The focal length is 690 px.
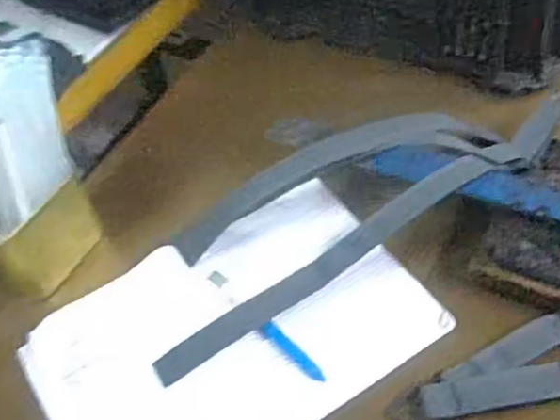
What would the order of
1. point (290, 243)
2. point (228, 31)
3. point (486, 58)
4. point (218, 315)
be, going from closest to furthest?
point (218, 315) < point (290, 243) < point (486, 58) < point (228, 31)

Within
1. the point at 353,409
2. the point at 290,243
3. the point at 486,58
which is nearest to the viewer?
the point at 353,409

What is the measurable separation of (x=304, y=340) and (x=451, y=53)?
363 millimetres

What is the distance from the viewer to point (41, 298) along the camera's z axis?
624 mm

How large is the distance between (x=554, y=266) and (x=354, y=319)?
159 mm

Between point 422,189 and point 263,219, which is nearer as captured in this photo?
point 422,189

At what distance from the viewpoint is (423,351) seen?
510mm

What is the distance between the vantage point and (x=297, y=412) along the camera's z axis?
499 mm

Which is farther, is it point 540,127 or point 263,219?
point 263,219

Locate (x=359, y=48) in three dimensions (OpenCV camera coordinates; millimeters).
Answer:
(91, -182, 796)

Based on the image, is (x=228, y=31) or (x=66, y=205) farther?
(x=228, y=31)

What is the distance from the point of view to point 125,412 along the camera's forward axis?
51.9 cm

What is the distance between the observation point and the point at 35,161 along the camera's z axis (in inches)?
22.21

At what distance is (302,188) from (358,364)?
0.615 ft

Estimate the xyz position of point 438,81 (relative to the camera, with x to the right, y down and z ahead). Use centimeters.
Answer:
(17.1, -13.8, 74.5)

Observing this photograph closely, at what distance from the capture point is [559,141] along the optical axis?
57.2 centimetres

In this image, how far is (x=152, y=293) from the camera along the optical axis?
583mm

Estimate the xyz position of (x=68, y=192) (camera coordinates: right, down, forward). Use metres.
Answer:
(-0.179, -0.013, 0.613)

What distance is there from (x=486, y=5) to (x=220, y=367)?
16.33 inches

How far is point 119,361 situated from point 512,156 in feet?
1.150

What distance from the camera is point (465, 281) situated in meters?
0.540

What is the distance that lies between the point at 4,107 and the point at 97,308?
17.1cm

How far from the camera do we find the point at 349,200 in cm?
62.6
